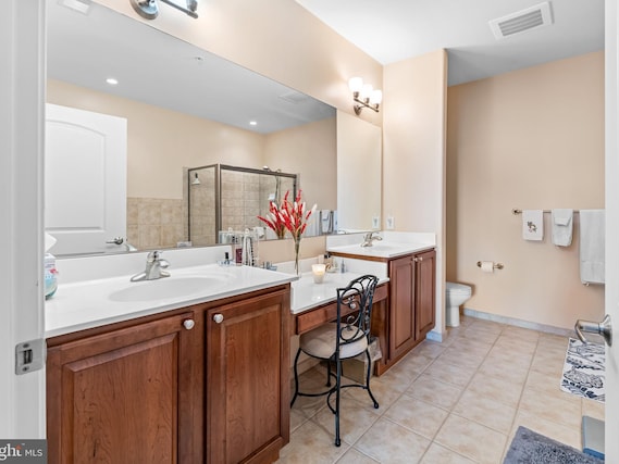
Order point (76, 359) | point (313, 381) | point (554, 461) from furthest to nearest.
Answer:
1. point (313, 381)
2. point (554, 461)
3. point (76, 359)

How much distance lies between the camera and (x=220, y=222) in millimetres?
1862

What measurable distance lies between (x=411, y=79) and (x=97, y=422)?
3335mm

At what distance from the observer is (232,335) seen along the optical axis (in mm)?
1271

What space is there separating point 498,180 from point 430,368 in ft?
7.11

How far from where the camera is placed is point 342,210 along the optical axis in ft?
9.01

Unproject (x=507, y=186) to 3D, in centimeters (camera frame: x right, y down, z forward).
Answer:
(212, -49, 326)

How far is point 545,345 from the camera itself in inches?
110

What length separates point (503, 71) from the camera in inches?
126

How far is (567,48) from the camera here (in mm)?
2720

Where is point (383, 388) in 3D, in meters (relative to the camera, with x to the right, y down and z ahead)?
(0.52, 1.09, 2.14)

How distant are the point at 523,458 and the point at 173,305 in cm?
178

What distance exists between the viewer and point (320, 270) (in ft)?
6.97

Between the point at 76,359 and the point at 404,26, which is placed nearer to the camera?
the point at 76,359

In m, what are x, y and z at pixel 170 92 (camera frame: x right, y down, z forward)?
(-0.72, -0.72, 1.65)

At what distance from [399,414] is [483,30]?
2983mm

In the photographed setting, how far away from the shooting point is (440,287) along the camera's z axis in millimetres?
2946

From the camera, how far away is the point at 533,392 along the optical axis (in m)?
2.05

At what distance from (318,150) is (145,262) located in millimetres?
1507

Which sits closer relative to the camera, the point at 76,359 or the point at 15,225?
the point at 15,225

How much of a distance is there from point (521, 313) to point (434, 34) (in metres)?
2.87

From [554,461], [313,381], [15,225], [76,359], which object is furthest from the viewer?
[313,381]
